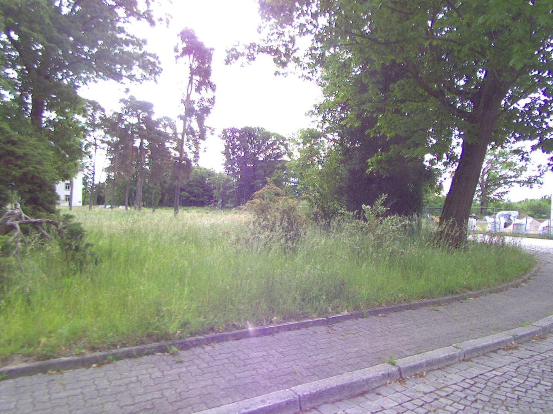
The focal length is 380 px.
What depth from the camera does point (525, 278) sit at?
8.66 metres

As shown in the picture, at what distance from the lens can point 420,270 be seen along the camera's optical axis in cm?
710

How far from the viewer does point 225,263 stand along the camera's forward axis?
5.74 m

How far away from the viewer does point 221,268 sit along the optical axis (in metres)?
5.63

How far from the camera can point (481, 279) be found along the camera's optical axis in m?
7.78

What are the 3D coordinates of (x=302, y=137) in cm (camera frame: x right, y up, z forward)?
(170, 442, 2521)

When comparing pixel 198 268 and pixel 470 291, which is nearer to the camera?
pixel 198 268

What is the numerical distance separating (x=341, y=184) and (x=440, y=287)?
1072 cm

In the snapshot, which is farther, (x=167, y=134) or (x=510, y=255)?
(x=167, y=134)

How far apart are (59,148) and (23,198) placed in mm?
20987

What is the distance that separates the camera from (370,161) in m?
15.1

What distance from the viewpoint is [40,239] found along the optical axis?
9.12m

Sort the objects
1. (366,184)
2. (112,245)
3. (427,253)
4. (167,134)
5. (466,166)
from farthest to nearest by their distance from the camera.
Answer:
1. (167,134)
2. (366,184)
3. (466,166)
4. (427,253)
5. (112,245)

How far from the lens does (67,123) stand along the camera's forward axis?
30.8 m

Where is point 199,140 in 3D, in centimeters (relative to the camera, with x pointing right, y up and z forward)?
(-933, 777, 4498)

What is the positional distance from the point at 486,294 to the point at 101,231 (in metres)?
8.95

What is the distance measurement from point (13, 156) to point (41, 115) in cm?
2689

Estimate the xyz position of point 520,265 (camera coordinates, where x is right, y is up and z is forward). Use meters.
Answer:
(6.17, -1.43, 10.04)

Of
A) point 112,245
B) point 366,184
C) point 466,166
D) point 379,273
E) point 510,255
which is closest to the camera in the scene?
point 379,273

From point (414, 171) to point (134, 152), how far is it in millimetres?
61437

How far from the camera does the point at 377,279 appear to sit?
6520 millimetres

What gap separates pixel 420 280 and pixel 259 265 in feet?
9.77
